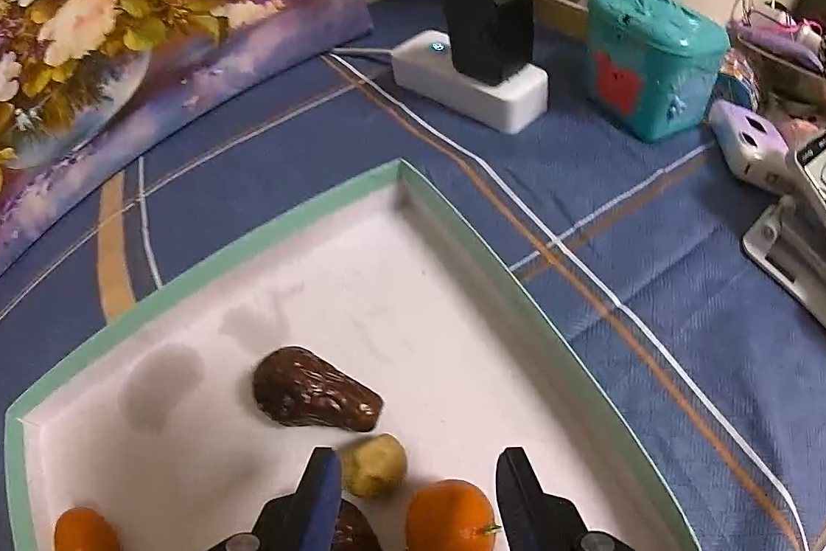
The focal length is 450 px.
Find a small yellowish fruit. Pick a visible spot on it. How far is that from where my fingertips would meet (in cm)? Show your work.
Where the fingertips would meet: pixel (418, 468), depth ≈ 12.9 cm
Small yellowish fruit: pixel (373, 465), depth ≈ 16.3 cm
Ahead = object depth − fingertip depth = 16.3 − 12.9 = 3.4 cm
Right of the fingertips ≈ -1.6 cm
Down from the fingertips ≈ 0.8 cm
Distance = √(ahead² + right² + down²) = √(3.4² + (-1.6)² + 0.8²) = 3.8 cm
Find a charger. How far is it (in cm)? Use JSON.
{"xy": [477, 74], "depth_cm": 25.0}
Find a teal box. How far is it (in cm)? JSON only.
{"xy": [657, 63], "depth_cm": 19.6}
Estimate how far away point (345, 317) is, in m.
0.22
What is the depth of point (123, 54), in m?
0.26
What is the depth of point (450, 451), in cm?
18.2
